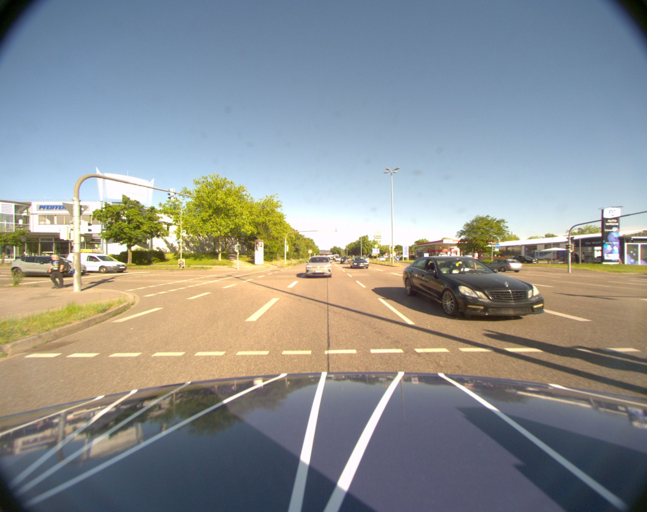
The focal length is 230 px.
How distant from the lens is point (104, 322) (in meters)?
5.91

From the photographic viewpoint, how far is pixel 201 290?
1167cm

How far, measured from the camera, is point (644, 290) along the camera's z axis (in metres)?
11.3

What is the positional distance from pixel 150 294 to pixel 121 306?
354cm

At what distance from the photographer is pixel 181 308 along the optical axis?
25.6ft

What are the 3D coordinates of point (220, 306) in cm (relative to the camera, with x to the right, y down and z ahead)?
(-366, 167, 796)

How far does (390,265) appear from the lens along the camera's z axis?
111 ft

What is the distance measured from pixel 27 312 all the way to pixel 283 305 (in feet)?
25.6

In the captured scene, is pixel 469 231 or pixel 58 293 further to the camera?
pixel 469 231

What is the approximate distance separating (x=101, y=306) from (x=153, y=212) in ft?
102

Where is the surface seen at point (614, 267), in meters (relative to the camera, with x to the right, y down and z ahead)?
(35.81, 1.12, 28.08)

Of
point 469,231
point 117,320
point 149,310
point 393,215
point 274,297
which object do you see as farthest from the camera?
point 469,231

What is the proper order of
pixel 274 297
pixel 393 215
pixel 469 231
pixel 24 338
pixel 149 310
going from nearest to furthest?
pixel 24 338
pixel 149 310
pixel 274 297
pixel 393 215
pixel 469 231

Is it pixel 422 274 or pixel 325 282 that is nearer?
pixel 422 274

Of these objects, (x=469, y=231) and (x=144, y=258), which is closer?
(x=144, y=258)

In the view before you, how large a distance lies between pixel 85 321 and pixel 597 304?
14.8m

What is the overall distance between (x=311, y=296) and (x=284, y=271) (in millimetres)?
17353

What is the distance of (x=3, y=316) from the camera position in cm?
651

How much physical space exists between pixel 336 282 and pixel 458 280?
8265 millimetres

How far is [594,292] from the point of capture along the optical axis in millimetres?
10200

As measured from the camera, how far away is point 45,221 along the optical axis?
1563 inches

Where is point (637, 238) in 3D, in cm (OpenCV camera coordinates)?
(4308, -272, 3133)

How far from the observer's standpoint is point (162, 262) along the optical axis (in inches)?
1424
